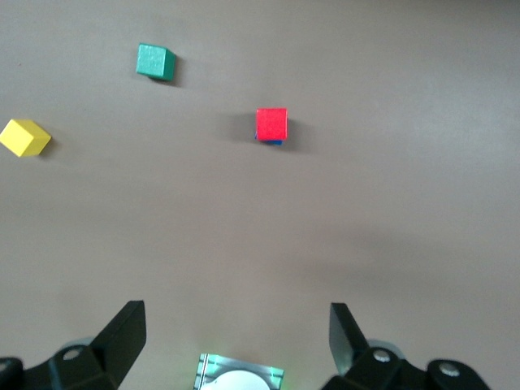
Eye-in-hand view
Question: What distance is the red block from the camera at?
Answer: 51.5 centimeters.

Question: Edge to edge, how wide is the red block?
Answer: 4.9 centimeters.

